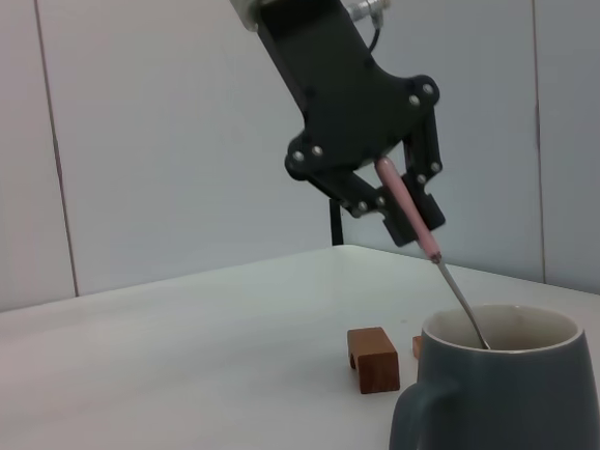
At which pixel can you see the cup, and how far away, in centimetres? (516, 402), 28.5 cm
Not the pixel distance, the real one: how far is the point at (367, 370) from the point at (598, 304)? 30.6 cm
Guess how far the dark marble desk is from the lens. can't see any dark marble desk
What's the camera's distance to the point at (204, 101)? 93.4 cm
